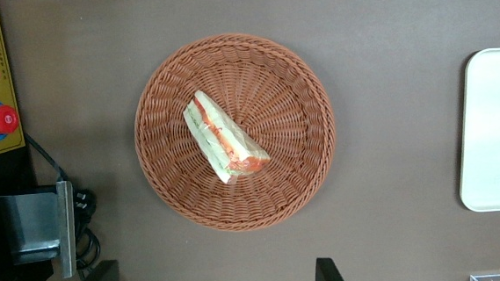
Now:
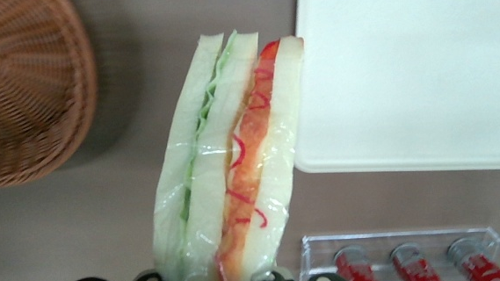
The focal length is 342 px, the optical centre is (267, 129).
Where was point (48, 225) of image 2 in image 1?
[258, 268]
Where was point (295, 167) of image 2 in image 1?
[462, 207]
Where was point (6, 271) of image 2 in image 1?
out of view
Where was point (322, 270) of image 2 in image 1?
out of view
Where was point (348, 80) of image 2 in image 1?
out of view
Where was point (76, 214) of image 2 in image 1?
[282, 258]
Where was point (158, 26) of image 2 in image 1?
[363, 105]
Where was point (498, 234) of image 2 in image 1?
out of view
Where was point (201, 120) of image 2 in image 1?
out of view
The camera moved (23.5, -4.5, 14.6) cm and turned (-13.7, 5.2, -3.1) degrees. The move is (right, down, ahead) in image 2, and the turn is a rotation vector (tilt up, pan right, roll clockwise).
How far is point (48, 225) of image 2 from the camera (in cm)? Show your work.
Same point in image 1: (258, 268)
Lens distortion: small
With the camera's turn undone = (258, 268) rotated by (13.7, -5.2, 3.1) degrees = (223, 179)
Disparity in x = 223 − 48 = 175 px
Pixels from centre = 223 − 267 = -44 px
Depth = (focal length × move right − pixels from centre × move ahead) ÷ disparity = (342 × 23.5 − (-44) × 14.6) ÷ 175 = (8037 − (-642.4)) ÷ 175 = 8679.4 ÷ 175 = 49.6 cm
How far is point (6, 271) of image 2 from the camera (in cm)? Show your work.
Same point in image 1: out of view, so can't triangulate
Depth ≈ 51.9 cm
